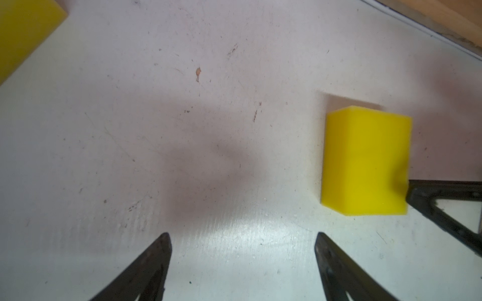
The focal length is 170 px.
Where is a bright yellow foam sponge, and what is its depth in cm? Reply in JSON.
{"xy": [367, 135], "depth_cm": 14.6}
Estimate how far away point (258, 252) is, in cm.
14.8
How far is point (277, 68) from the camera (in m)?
0.153
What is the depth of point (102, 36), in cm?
11.9
